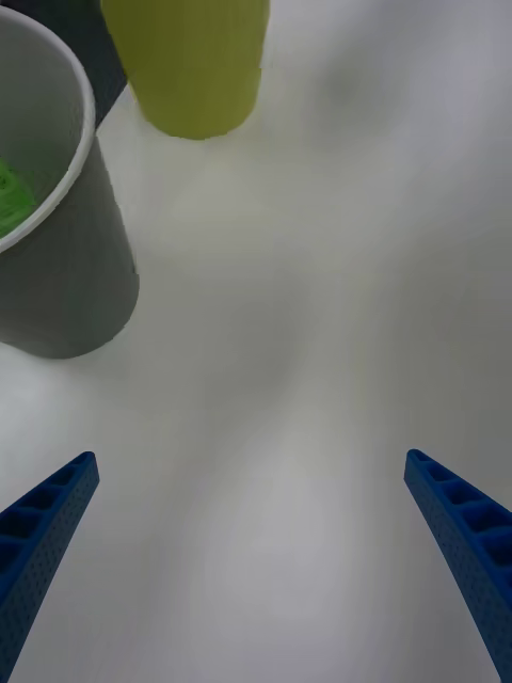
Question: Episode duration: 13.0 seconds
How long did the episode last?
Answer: The episode lasted 13.0 seconds.

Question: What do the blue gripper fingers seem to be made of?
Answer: Flexible plastic or rubber

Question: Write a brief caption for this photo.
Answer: Two cups on a white surface before a blue gripper

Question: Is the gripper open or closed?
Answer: The gripper is open, with its two fingers spread apart.

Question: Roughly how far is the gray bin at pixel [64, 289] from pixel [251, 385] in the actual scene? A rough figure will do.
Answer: They're about 204 millimetres apart.

